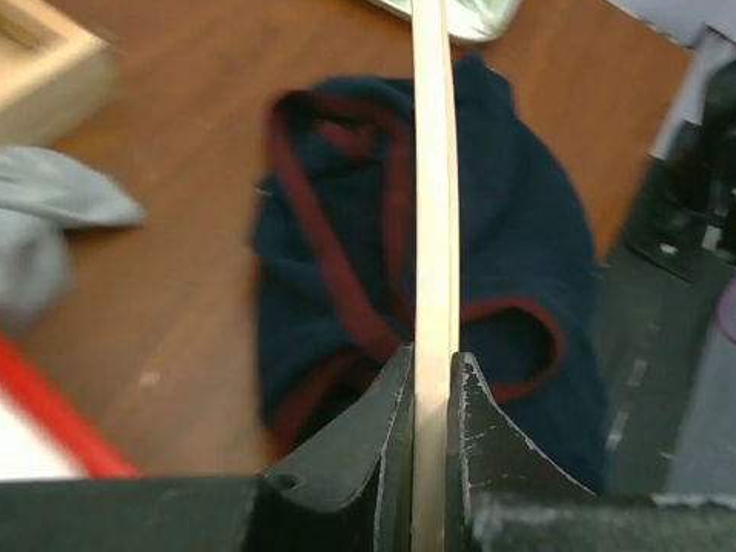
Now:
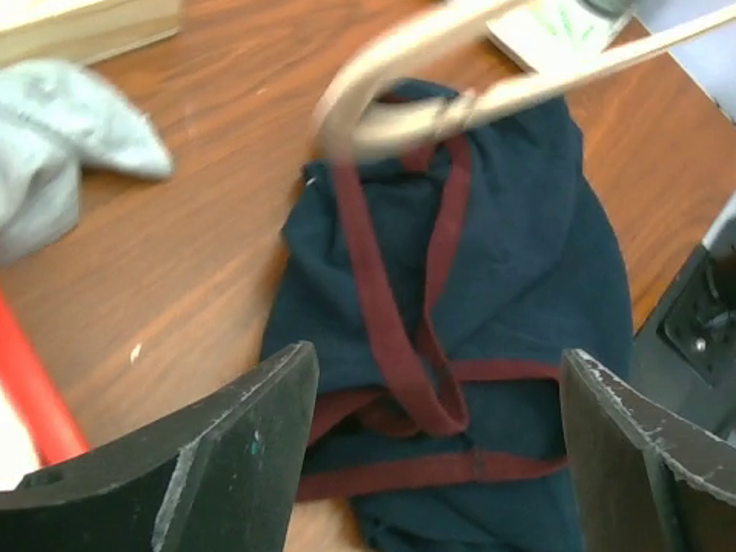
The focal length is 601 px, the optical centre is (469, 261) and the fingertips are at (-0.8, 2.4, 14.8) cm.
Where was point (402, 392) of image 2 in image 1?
[372, 347]
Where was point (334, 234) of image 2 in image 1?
[295, 233]
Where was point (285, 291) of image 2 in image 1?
[265, 294]
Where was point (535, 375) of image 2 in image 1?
[503, 308]
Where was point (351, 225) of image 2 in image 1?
[305, 220]
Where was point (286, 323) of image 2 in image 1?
[272, 321]
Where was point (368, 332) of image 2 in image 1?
[335, 308]
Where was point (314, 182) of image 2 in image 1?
[272, 193]
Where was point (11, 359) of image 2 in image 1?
[41, 399]
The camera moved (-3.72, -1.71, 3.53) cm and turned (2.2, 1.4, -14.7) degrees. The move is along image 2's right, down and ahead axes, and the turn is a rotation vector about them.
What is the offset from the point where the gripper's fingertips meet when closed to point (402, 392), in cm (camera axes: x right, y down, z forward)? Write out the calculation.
Same point in image 1: (372, 347)
Lens distortion: small
Without the rotation = (372, 347) rotated by (-2.2, -1.4, 14.7) degrees = (335, 341)
Parallax in x = 335 − 402 = -67 px
Pixels from centre = 335 − 469 = -134 px
Depth = (focal length × move right − pixels from centre × move ahead) / parallax = (601 × (-3.72) − (-134) × 3.53) / (-67) = (-2235.72 − (-473.02)) / (-67) = -1762.7 / (-67) = 26.3 cm
Right of the camera = (x − centre x) × depth / focal length = (402 − 469) × 26.3 / 601 = -2.9 cm
Down from the camera = (y − centre y) × depth / focal length = (392 − 261) × 26.3 / 601 = 5.7 cm
Offset = (right, down, depth) − fingertips = (-2.9, 5.7, 26.3) − (-0.8, 2.4, 14.8) = (-2.1, 3.3, 11.5) cm
If I closed now, would that point be between the fingertips? no
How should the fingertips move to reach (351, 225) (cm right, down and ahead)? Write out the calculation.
Same point in image 1: (305, 220)
Lens distortion: small
Without the rotation = (305, 220) rotated by (-2.2, -1.4, 14.7) degrees = (303, 200)
Parallax in x = 303 − 351 = -48 px
Pixels from centre = 303 − 469 = -166 px
Depth = (focal length × move right − pixels from centre × move ahead) / parallax = (601 × (-3.72) − (-166) × 3.53) / (-48) = (-2235.72 − (-585.98)) / (-48) = -1649.74 / (-48) = 34.4 cm
Right of the camera = (x − centre x) × depth / focal length = (351 − 469) × 34.4 / 601 = -6.8 cm
Down from the camera = (y − centre y) × depth / focal length = (225 − 261) × 34.4 / 601 = -2.1 cm
Offset = (right, down, depth) − fingertips = (-6.8, -2.1, 34.4) − (-0.8, 2.4, 14.8) = (-6.0, -4.5, 19.6) cm
If I closed now, would that point be between the fingertips? no
